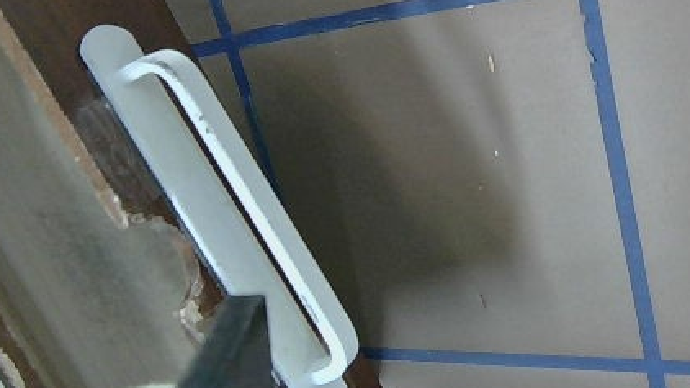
Operator: How far must the jaws travel forward to reach the level of the long white bar handle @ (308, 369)? Measure in mm.
Robot: Around 164 millimetres.
Operator: For the fingers to point straight at the long white bar handle, how much horizontal and vertical travel is needed? Measure in mm.
Robot: Left by 74 millimetres / down by 109 millimetres.
